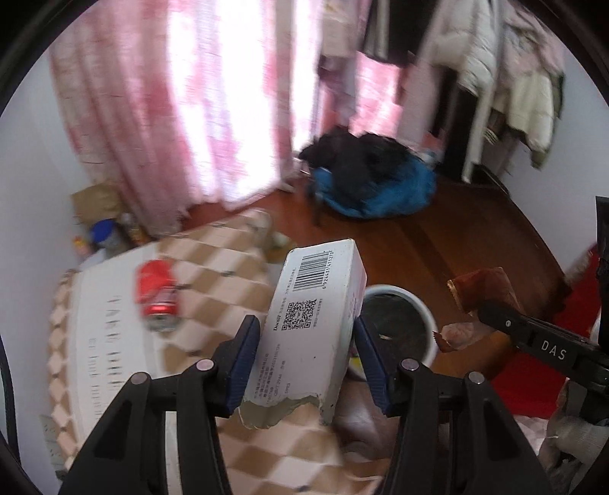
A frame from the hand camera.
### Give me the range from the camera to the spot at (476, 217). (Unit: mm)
about 1133 mm

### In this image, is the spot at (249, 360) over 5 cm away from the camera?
yes

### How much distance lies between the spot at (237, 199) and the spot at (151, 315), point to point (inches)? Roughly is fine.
about 33 in

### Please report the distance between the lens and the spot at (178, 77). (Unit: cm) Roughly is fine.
about 54 cm

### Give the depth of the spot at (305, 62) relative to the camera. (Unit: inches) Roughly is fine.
about 26 in

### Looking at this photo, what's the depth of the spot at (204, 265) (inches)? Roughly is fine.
about 15 in

